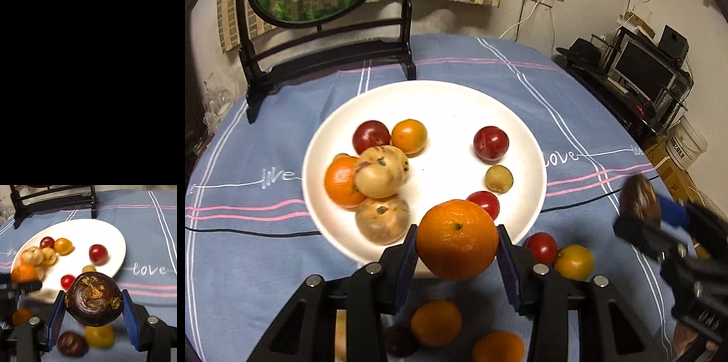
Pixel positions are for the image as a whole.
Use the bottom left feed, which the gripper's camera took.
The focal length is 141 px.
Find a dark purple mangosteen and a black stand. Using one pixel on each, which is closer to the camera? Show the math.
Dark purple mangosteen: pixel (94, 300), depth ≈ 9.9 cm
Black stand: pixel (56, 200), depth ≈ 50.9 cm
Depths: 9.9 < 50.9
Closer to the camera: dark purple mangosteen
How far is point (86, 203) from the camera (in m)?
0.499
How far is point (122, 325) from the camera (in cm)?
18.8
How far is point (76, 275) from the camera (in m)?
0.271
